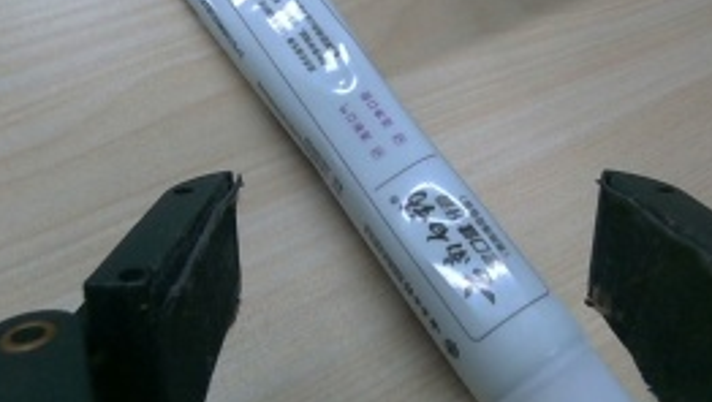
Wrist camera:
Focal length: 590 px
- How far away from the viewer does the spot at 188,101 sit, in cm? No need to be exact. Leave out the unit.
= 19
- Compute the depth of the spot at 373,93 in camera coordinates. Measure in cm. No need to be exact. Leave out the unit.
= 16
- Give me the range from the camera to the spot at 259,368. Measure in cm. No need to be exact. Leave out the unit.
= 15
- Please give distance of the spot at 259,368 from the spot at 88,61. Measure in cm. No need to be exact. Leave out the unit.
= 11
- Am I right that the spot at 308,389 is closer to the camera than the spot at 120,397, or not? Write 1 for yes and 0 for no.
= 0
